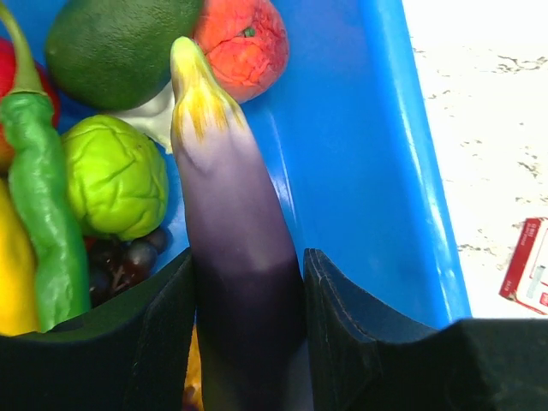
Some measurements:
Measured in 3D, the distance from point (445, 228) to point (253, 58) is 5.2 in.
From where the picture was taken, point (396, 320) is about 3.0 in away.
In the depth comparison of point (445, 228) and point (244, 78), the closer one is point (445, 228).
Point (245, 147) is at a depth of 5.0 in.
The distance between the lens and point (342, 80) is 7.1 in.
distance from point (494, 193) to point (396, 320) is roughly 10.8 in
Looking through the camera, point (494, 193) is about 11.8 in away.
